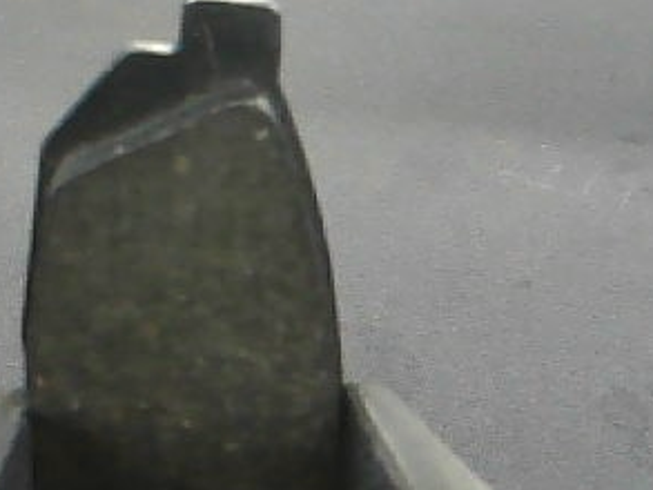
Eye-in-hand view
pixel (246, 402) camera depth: 4.7 in.
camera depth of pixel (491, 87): 26.9 in.
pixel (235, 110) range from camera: 4.5 in.
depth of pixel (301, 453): 4.7 in.
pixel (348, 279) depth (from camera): 20.8 in.
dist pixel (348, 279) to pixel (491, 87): 8.3 in.
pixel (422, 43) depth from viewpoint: 28.5 in.
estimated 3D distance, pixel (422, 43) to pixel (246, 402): 24.7 in.
